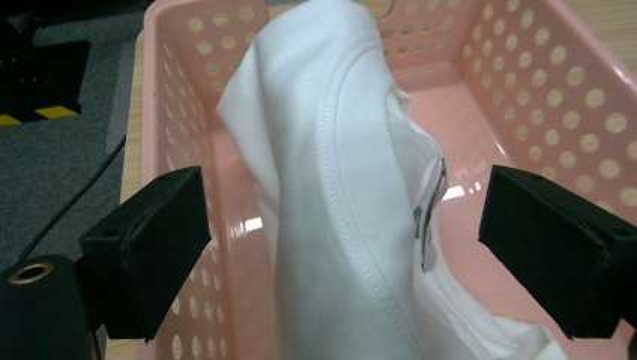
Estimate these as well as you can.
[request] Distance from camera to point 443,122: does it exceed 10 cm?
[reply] Yes
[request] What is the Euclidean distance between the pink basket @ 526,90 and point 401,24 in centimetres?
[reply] 8.9
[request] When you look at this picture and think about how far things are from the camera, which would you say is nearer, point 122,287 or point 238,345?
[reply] point 122,287
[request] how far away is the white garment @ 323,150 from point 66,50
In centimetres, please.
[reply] 146.8
